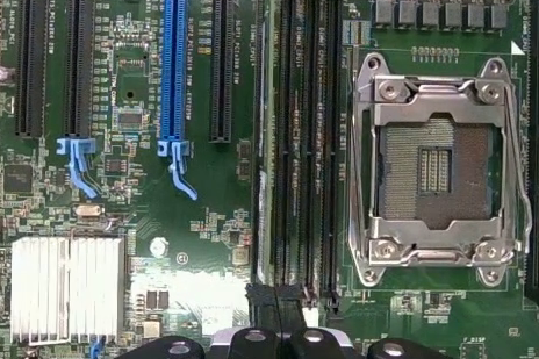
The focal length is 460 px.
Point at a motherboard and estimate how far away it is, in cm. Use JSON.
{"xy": [321, 72], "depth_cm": 20.5}
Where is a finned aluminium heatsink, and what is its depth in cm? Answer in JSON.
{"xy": [65, 280], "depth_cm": 19.1}
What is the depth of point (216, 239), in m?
0.204
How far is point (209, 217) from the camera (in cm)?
20.4
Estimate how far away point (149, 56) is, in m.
0.204
